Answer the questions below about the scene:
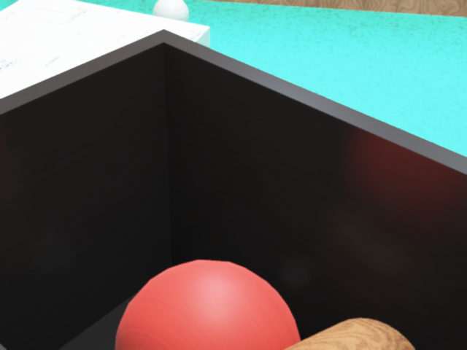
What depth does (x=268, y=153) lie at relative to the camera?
0.35 metres

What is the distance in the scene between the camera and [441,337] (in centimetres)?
33.1

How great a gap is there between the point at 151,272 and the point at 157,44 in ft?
0.52

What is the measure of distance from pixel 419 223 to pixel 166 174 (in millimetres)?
170

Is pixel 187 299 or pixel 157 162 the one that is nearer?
pixel 187 299

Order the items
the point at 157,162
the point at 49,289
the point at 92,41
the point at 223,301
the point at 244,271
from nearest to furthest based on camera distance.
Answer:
the point at 223,301 < the point at 244,271 < the point at 49,289 < the point at 157,162 < the point at 92,41

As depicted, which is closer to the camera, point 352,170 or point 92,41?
point 352,170

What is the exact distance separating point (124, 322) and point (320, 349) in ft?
0.29

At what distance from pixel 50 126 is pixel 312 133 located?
126 mm

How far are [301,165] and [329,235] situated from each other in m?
0.04

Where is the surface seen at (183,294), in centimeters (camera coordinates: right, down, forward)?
(-2.0, 4.7, 27.0)

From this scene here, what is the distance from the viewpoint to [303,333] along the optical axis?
15.93 inches

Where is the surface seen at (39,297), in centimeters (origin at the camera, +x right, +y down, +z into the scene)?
(-10.6, 6.7, 38.0)

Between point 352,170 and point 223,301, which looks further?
point 352,170

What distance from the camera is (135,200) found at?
0.41 meters

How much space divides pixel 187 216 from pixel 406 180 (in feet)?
0.55

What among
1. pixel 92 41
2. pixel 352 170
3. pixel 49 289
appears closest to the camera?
pixel 352 170

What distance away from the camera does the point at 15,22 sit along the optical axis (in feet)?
2.12

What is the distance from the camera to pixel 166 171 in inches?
16.57

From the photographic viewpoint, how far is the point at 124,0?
842 mm

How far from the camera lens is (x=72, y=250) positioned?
385 mm

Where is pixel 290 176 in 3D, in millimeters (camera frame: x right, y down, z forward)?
(29, 1, 352)

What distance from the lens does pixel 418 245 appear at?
1.034 ft
